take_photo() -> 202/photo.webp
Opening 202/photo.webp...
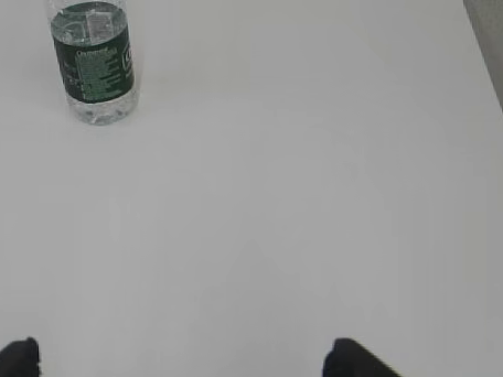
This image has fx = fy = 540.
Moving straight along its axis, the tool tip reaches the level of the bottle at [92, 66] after 13.2 in.
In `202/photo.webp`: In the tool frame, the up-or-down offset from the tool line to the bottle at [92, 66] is 1.0 in up.
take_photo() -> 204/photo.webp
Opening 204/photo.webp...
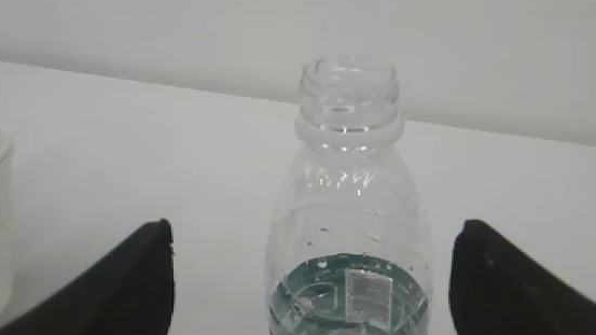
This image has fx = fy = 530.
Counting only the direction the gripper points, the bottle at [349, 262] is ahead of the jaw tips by 2.6 in.
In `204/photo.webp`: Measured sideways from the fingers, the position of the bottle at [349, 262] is 0.7 in right.
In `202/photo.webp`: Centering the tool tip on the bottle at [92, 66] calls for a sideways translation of 2.3 in left.
